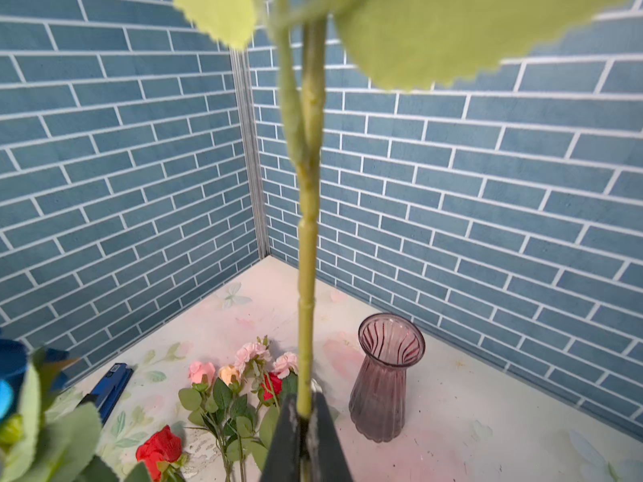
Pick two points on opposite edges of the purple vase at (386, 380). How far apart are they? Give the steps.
Real span: about 22.6 cm
Endpoints: (378, 441), (395, 315)
Apparent span = sqrt((395 - 378)^2 + (441 - 315)^2) = 127 px
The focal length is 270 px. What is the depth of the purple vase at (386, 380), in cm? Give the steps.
Distance from the camera = focal length * real span / apparent span = 270 * 22.6 / 127 = 48.0 cm
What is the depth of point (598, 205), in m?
0.421
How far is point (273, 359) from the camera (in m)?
0.648
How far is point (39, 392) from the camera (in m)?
0.127
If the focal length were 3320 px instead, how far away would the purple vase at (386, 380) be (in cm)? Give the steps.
Distance from the camera = focal length * real span / apparent span = 3320 * 22.6 / 127 = 590.8 cm
